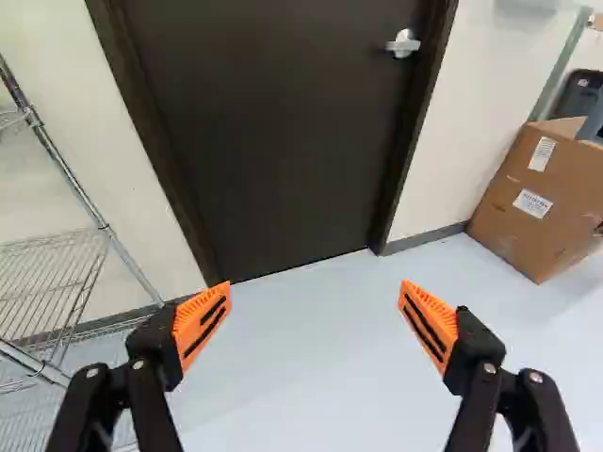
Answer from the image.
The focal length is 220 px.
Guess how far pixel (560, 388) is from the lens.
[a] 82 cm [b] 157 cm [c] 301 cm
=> a
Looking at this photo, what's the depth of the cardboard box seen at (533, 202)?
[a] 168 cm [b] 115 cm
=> b
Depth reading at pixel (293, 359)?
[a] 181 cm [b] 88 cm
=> b
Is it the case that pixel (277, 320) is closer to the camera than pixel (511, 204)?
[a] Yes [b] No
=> a
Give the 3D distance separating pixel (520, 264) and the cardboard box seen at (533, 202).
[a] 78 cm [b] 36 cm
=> b
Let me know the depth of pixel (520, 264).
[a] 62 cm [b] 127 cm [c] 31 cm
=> b
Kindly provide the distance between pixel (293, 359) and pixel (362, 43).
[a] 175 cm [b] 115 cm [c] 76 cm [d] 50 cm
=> b
